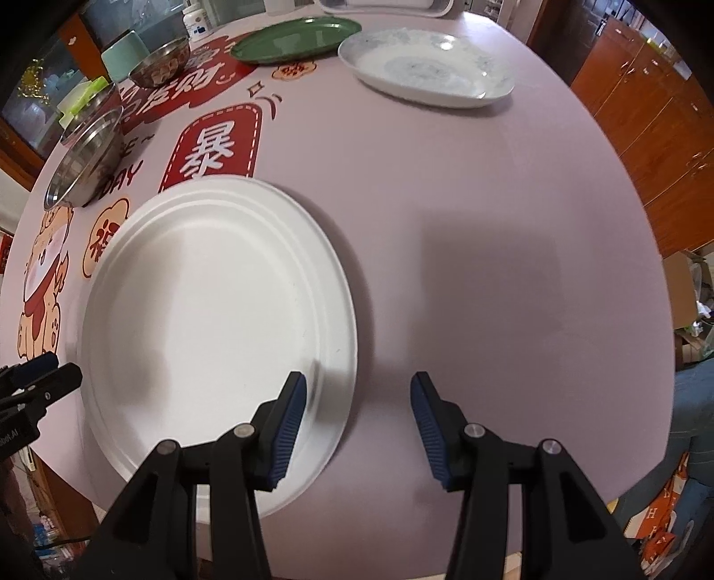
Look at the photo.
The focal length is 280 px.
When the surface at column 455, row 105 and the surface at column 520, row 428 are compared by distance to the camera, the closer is the surface at column 520, row 428.
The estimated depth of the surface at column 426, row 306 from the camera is 15.1 cm.
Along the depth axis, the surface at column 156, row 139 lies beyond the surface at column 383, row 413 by 5.7 cm.
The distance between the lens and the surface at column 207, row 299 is 15.2 cm.
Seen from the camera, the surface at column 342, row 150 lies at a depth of 17.8 cm.
